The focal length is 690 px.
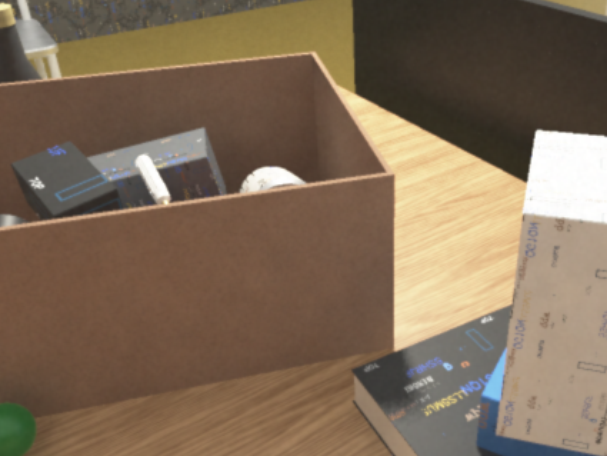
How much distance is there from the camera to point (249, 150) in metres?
0.796

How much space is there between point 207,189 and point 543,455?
403 mm

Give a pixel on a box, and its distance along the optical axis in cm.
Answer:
(580,289), 32.9 cm

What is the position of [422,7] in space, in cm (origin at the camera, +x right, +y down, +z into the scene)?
(17.1, -31.8, 97.9)

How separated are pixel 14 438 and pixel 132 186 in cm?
25.6

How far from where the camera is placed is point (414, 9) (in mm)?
994

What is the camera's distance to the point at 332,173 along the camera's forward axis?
2.420ft

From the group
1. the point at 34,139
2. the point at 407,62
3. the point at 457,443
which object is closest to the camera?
the point at 457,443

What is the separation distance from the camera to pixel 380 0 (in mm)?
1060

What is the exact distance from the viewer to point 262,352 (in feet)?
1.856

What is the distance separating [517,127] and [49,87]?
22.26 inches

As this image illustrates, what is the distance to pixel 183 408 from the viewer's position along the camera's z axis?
55.2cm

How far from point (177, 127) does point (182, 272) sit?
0.296 metres

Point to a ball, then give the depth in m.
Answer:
[3,433], 0.498 m

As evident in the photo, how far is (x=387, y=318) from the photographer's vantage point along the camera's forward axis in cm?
57.3

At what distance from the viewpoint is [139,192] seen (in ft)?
2.221

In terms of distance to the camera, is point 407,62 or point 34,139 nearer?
point 34,139

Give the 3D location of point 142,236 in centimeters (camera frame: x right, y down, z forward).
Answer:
(-11.2, 0.6, 49.0)

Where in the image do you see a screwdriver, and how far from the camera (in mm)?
[152, 180], 627 mm
